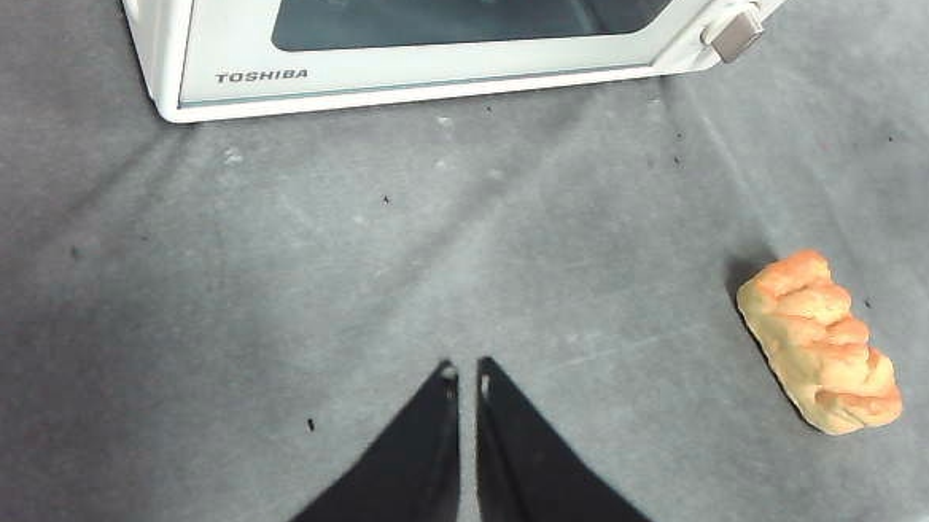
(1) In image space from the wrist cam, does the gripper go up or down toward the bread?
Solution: down
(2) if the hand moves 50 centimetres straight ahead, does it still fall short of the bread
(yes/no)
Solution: no
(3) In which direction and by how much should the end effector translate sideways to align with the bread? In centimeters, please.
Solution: right by 20.1 centimetres
